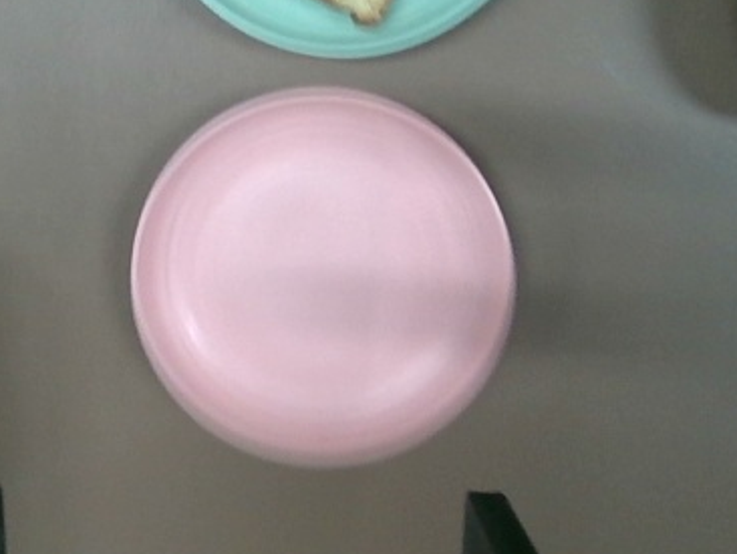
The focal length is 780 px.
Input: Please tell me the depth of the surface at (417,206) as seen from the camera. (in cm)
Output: 42
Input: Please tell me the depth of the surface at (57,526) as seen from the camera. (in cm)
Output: 46
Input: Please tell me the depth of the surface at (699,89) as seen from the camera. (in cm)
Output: 42
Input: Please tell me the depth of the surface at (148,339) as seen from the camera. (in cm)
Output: 42
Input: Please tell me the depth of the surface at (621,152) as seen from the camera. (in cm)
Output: 42
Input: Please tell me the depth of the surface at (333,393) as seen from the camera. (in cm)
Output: 45
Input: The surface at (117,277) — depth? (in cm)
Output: 43
